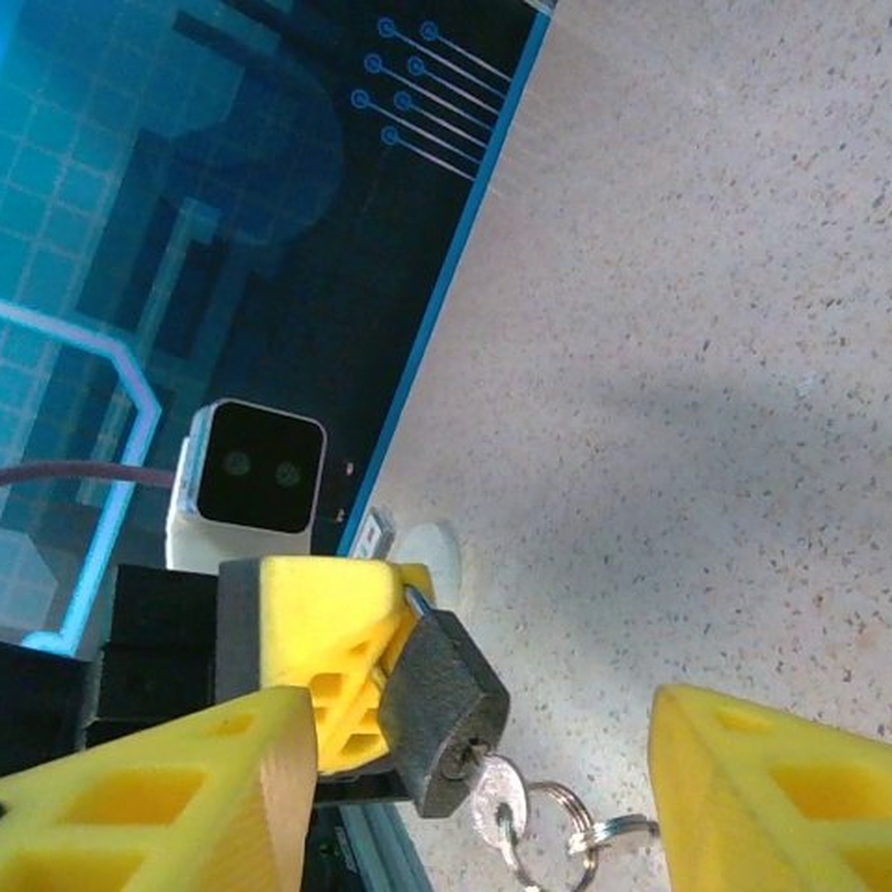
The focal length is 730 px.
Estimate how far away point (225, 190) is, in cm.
67.0
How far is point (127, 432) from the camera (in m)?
0.670
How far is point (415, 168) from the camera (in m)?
0.733
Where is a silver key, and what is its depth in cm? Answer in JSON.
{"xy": [495, 779], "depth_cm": 13.8}
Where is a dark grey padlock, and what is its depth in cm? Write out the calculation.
Location: (445, 701)
Opposite edges: (416, 809), (465, 630)
Apparent size = √((465 - 416)² + (809 - 630)²) = 186 px
Real size ≈ 3.7 cm
Depth = focal length · real size / apparent size = 730 · 3.7 / 186 = 14.5 cm
